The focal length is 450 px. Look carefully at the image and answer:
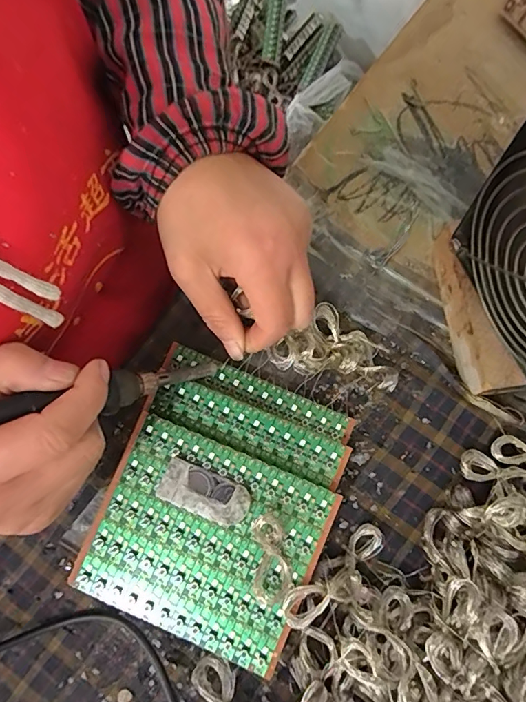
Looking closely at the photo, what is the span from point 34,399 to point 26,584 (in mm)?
146

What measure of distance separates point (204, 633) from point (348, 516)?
10.6 centimetres

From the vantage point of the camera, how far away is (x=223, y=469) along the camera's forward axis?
0.26 metres

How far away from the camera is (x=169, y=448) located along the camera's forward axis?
0.858 ft

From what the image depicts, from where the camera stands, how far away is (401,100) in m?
0.35

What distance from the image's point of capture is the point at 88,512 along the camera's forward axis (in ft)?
0.93

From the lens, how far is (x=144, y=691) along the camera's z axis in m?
0.26

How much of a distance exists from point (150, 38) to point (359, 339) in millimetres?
198

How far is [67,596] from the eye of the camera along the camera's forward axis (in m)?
0.27

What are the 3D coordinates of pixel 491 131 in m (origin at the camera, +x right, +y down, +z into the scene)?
(0.169, -0.160, 0.335)

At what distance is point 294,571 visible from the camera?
0.24 meters

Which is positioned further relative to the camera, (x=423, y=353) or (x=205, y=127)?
(x=423, y=353)

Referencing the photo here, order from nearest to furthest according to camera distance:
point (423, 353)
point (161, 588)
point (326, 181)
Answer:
1. point (161, 588)
2. point (423, 353)
3. point (326, 181)

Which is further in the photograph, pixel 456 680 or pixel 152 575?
pixel 152 575

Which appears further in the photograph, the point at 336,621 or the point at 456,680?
the point at 336,621

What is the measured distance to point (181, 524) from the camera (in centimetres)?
25.4

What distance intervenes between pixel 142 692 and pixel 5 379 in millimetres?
200

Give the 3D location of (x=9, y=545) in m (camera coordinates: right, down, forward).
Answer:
(-0.158, 0.122, 0.282)

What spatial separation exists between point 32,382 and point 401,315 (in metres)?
0.22

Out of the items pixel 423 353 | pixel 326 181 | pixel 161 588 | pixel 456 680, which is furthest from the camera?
pixel 326 181

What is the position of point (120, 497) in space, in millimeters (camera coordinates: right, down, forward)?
(-83, 86, 260)

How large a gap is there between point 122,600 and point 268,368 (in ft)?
0.53

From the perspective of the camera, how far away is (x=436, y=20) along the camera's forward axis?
0.36 m
